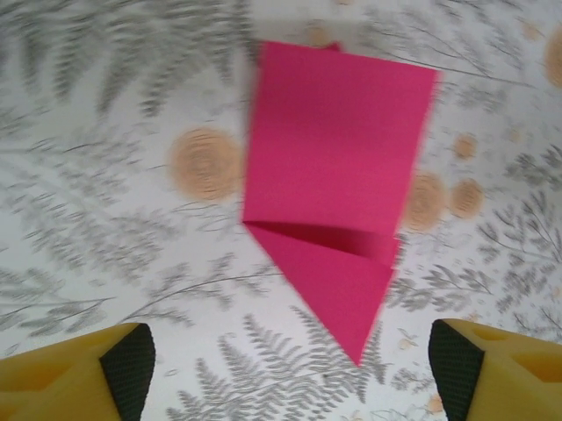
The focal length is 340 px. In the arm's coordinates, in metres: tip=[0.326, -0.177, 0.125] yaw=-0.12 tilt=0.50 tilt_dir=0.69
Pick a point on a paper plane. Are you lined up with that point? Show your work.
Paper plane: at (329, 210)
Spot straight below the gripper: (221, 254)
Offset right in the image ≈ 0.060 m
Offset up in the image ≈ 0.024 m
Image right, in the arm's axes = (cos(yaw), sin(yaw)) = (cos(-0.12), sin(-0.12)) = (0.993, -0.120)
Image up, in the arm's axes = (-sin(yaw), cos(yaw)) = (0.120, 0.993)
Move = offset right × image right + offset up × image up = 0.060 × (0.993, -0.120) + 0.024 × (0.120, 0.993) = (0.062, 0.017) m
Target = tip + move = (0.326, -0.177) + (0.062, 0.017) = (0.388, -0.160) m
Distance to move = √(0.062² + 0.017²) = 0.064 m
Lined up (within 0.02 m)? 0.064 ≥ 0.02, so no
